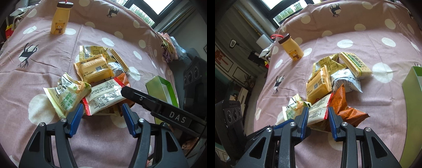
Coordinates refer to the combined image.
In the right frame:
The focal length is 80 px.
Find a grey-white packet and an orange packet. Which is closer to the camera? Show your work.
Grey-white packet: pixel (344, 80), depth ≈ 16.7 cm
Orange packet: pixel (343, 104), depth ≈ 12.9 cm
Comparison: 12.9 < 16.7
Answer: orange packet
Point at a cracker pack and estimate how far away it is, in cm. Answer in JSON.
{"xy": [354, 64], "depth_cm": 17.6}
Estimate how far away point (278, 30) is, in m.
0.53
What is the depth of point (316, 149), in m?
0.15
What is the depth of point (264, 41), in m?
0.75
